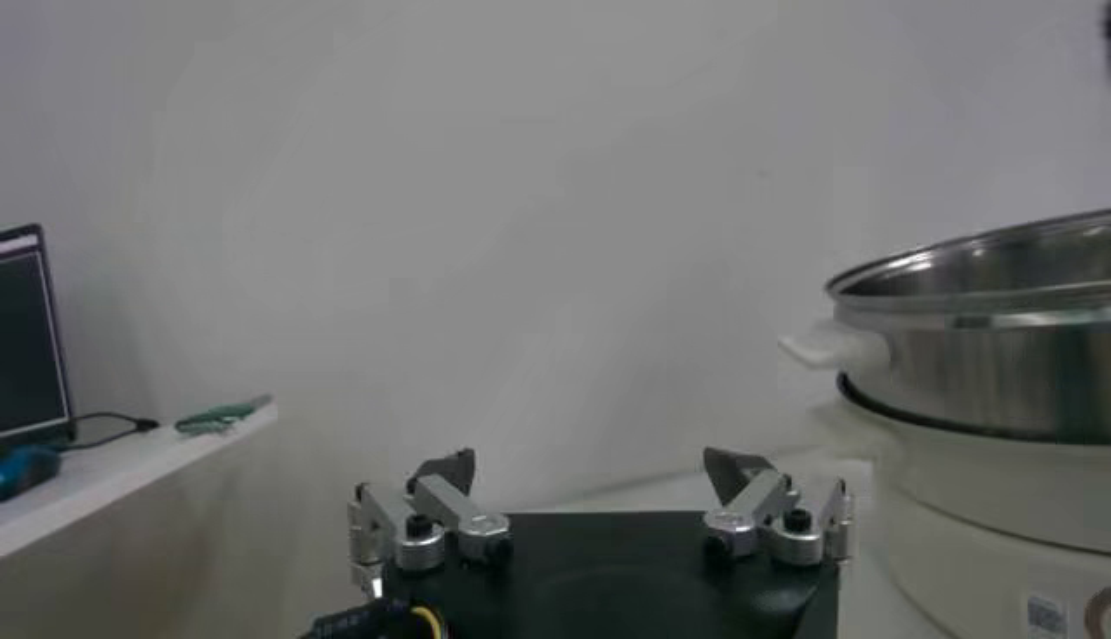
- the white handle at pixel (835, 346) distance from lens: 344 mm.
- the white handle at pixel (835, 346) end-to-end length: 71 mm.
